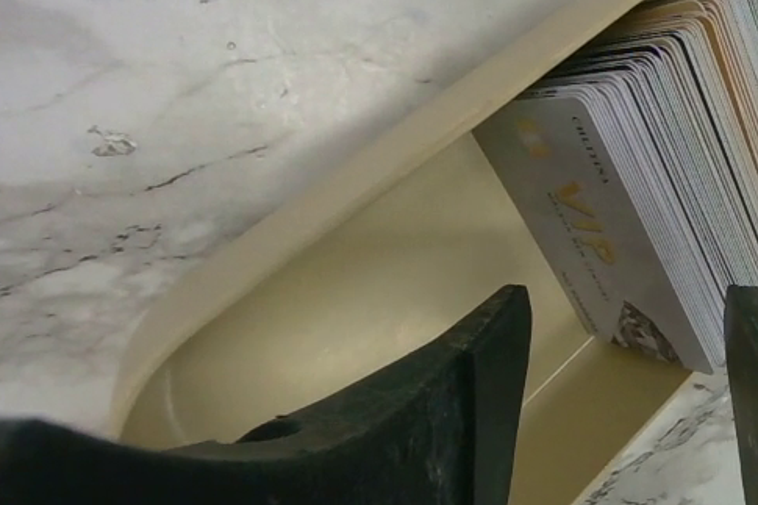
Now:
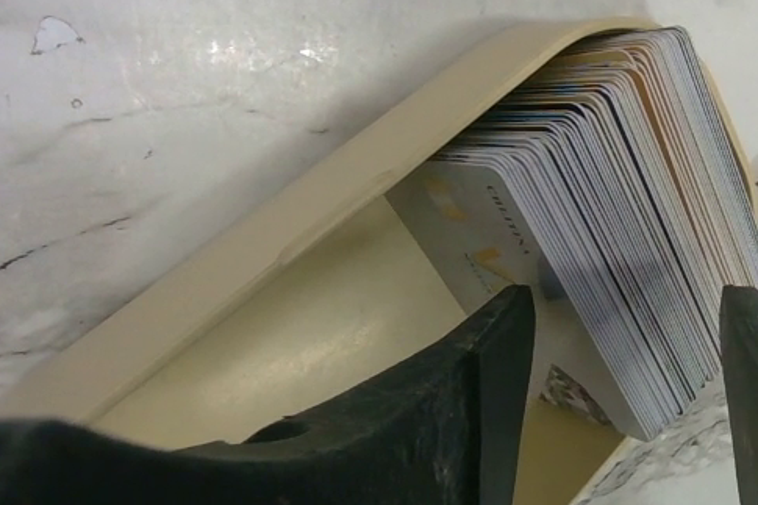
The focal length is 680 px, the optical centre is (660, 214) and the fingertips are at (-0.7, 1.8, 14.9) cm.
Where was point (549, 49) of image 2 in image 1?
[628, 1]
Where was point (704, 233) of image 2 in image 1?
out of view
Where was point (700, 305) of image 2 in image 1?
out of view
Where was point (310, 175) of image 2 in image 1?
[411, 118]
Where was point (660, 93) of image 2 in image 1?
[728, 40]
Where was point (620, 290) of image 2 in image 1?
[692, 230]
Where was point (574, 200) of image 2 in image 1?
[651, 136]
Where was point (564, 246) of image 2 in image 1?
[642, 179]
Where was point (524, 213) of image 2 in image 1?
[605, 143]
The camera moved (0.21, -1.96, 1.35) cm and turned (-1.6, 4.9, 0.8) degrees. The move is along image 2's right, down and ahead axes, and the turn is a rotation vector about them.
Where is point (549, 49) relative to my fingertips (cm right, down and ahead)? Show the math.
In image 1: (628, 1)
Lens distortion: small
Corrected for the turn = (628, 1) rotated by (1.6, -4.9, -0.8) degrees = (566, -21)
Disparity in y = -21 - 49 = -70 px
Pixels from centre = -21 - 214 = -235 px
Depth = (focal length * move down - pixels from centre * move ahead) / disparity = (680 * (-1.96) - (-235) * 1.35) / (-70) = (-1332.8 - (-317.25)) / (-70) = -1015.55 / (-70) = 14.5 cm
Right of the camera = (x - centre x) * depth / focal length = (549 - 660) * 14.5 / 680 = -2.4 cm
Down from the camera = (y - centre y) * depth / focal length = (49 - 214) * 14.5 / 680 = -3.5 cm
Offset = (right, down, depth) - fingertips = (-2.4, -3.5, 14.5) - (-0.7, 1.8, 14.9) = (-1.7, -5.3, -0.4) cm
Would the fingertips close on that exact spot? no
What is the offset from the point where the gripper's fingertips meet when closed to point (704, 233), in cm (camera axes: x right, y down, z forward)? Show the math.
In image 1: out of view, so can't triangulate
Depth ≈ 16.8 cm
Right of the camera = (x - centre x) * depth / focal length = (704 - 660) * 16.8 / 680 = 1.1 cm
Down from the camera = (y - centre y) * depth / focal length = (233 - 214) * 16.8 / 680 = 0.5 cm
Offset = (right, down, depth) - fingertips = (1.1, 0.5, 16.8) - (-0.7, 1.8, 14.9) = (1.8, -1.3, 1.9) cm
Would the fingertips close on that exact spot? no
